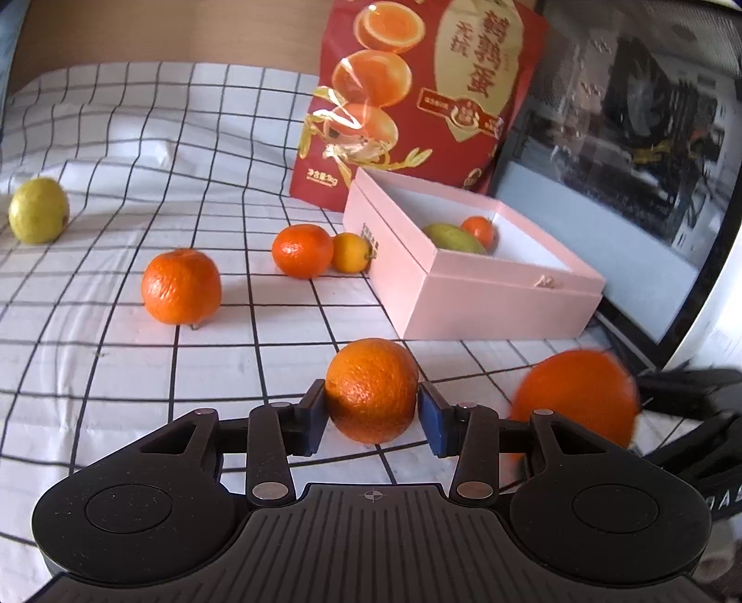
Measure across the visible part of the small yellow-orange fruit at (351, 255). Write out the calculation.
True size ≈ 3.3 cm
Edge pixels: (350, 274), (353, 233)
Apparent size = √((353 − 350)² + (274 − 233)²) = 41 px
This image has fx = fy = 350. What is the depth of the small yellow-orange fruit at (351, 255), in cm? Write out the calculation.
Depth = focal length × true size / apparent size = 350 × 3.3 / 41 = 28.2 cm
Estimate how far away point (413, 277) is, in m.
0.214
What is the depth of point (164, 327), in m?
0.176
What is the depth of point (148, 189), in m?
0.305
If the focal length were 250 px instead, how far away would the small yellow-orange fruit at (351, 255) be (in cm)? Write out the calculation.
Depth = focal length × true size / apparent size = 250 × 3.3 / 41 = 20.1 cm
